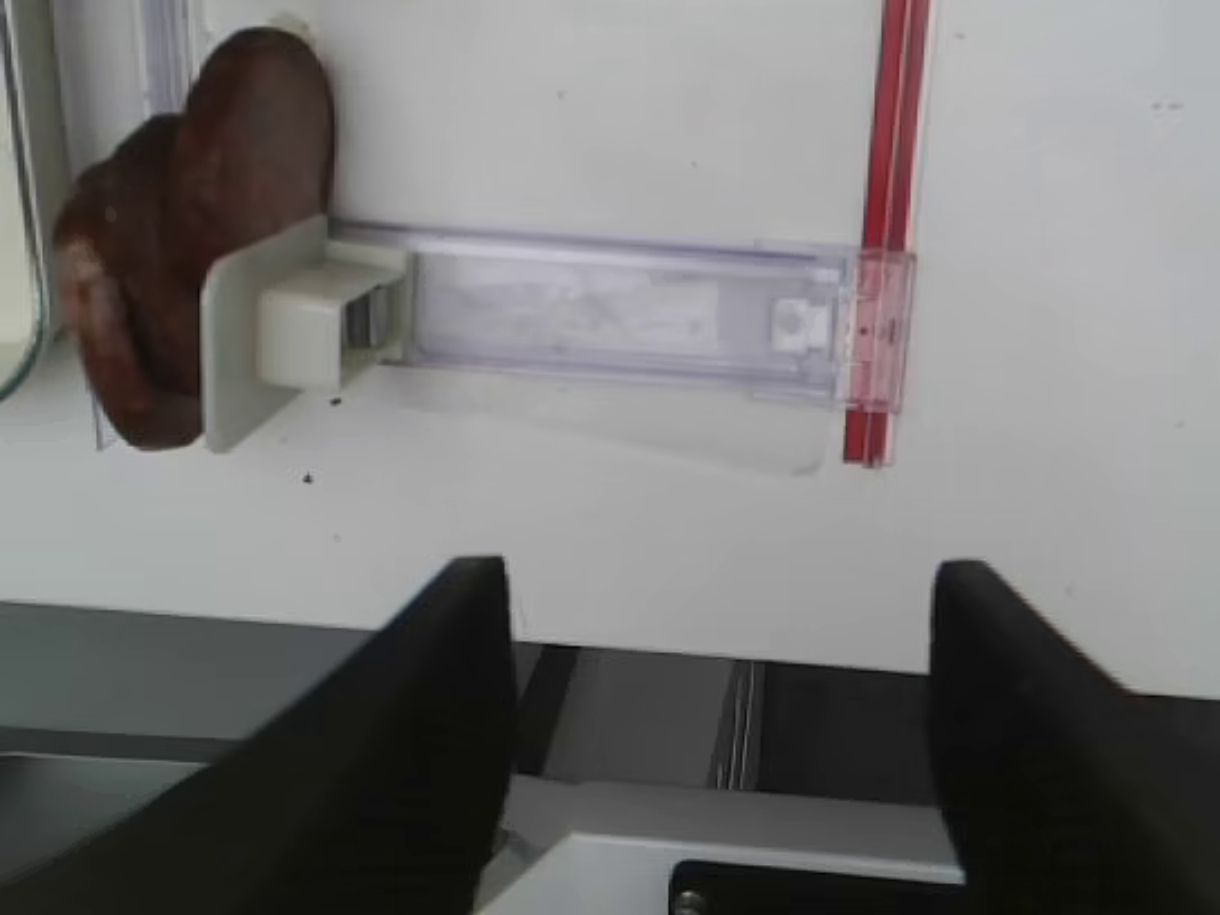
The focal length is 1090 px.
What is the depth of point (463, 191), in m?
0.252
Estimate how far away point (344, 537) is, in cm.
27.9
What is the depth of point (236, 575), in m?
0.283
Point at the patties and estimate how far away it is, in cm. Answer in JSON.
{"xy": [191, 241], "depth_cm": 20.3}
